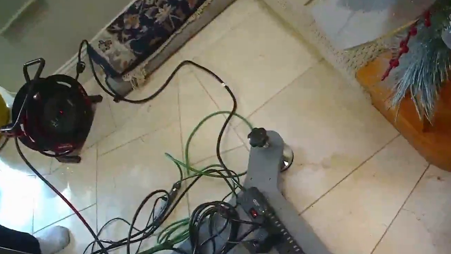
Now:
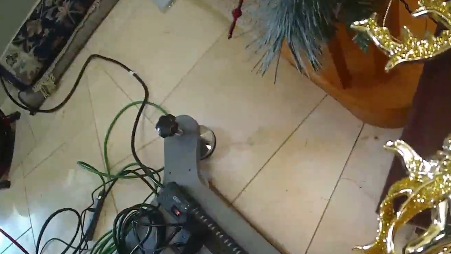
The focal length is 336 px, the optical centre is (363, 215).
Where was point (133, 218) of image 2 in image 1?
[211, 212]
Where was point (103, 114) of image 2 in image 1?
[190, 116]
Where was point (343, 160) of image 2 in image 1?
[406, 194]
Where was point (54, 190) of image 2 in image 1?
[125, 175]
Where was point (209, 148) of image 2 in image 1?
[286, 163]
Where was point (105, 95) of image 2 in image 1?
[194, 99]
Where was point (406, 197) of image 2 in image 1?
out of view
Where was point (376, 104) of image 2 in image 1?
[449, 149]
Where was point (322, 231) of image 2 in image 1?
[377, 253]
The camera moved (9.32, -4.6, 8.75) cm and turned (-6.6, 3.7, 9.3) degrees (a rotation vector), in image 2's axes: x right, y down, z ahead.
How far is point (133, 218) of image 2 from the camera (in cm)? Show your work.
Match in image 1: (211, 212)
Lens distortion: too large to triangulate
Estimated depth ~ 80.6 cm
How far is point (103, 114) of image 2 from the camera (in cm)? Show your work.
Match in image 1: (190, 116)
Lens distortion: too large to triangulate
Estimated depth ~ 100.5 cm
